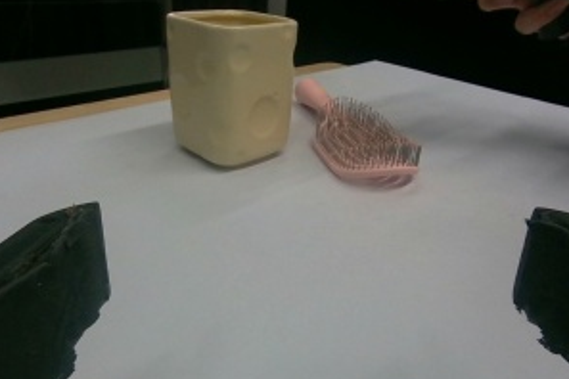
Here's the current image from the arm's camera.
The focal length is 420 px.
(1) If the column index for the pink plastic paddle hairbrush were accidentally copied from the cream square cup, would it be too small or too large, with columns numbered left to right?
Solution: too small
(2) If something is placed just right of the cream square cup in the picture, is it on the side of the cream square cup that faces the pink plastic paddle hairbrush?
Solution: yes
